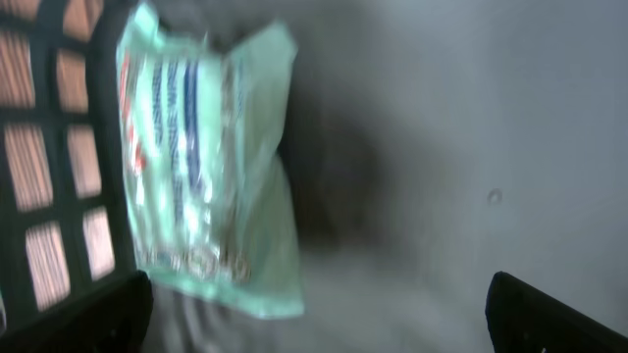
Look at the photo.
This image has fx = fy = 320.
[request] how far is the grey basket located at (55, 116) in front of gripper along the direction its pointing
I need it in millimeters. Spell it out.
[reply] forty-seven millimetres
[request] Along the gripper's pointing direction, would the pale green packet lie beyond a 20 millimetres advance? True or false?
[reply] true
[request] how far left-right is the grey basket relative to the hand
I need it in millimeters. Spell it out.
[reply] ninety-eight millimetres left
